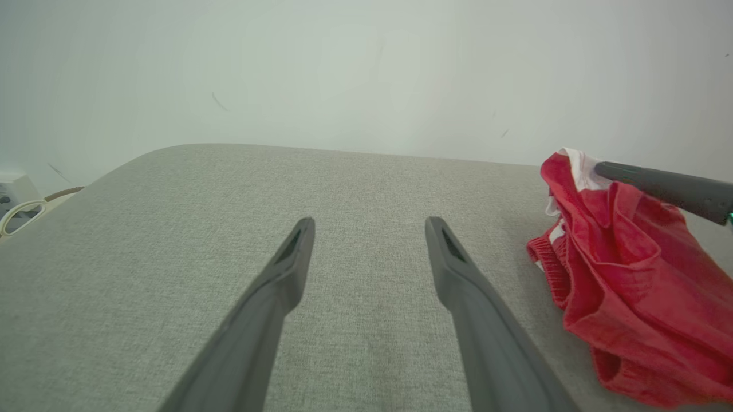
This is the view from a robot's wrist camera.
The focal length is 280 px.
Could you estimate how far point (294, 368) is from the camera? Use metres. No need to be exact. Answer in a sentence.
Measured from the camera, point (294, 368) is 0.15 m away.

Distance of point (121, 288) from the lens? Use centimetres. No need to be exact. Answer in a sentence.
From where the picture was taken, point (121, 288) is about 18 cm away.

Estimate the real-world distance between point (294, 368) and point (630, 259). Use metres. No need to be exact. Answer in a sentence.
Measured in 3D, the distance from point (294, 368) to point (630, 259) is 0.19 m.

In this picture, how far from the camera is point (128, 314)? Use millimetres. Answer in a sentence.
Point (128, 314) appears at a camera distance of 168 mm.

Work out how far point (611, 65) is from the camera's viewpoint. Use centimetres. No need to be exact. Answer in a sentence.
The estimated depth of point (611, 65) from the camera is 45 cm.

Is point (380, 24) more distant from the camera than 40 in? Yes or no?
No

